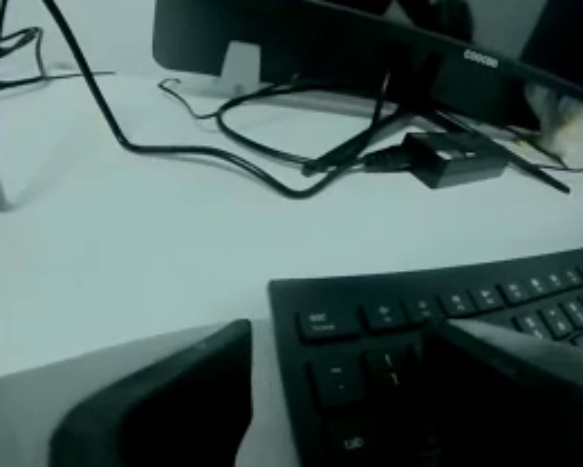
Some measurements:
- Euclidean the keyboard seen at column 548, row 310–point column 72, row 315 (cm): 19.0
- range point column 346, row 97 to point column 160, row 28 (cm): 22.0
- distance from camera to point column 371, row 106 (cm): 38.2
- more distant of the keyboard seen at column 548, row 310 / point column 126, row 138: point column 126, row 138
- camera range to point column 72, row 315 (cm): 13.0
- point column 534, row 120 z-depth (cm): 42.9
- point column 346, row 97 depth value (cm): 37.3
